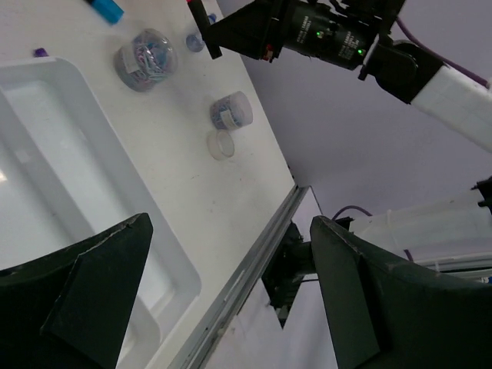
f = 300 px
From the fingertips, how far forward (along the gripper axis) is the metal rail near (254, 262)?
About 14.5cm, forward only.
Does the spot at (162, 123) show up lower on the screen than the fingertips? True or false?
False.
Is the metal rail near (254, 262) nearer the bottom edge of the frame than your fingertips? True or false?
True.
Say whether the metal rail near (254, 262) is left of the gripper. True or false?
false
